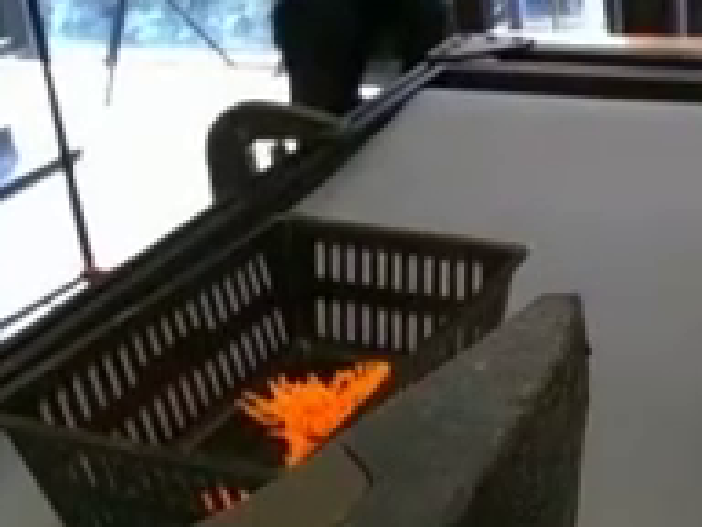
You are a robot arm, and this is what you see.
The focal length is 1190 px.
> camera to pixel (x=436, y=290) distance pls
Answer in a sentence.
The distance from the camera to pixel (x=436, y=290) is 474 millimeters.
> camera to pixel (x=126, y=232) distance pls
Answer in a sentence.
The distance from the camera to pixel (x=126, y=232) is 2822 millimeters.
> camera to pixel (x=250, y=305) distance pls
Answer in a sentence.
The distance from the camera to pixel (x=250, y=305) is 489 millimeters.
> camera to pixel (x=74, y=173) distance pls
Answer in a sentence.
The distance from the camera to pixel (x=74, y=173) is 3107 millimeters.
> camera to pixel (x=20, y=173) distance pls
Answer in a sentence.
The distance from the camera to pixel (x=20, y=173) is 3209 millimeters.
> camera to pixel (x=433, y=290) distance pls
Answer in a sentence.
The distance from the camera to pixel (x=433, y=290) is 475 millimeters.
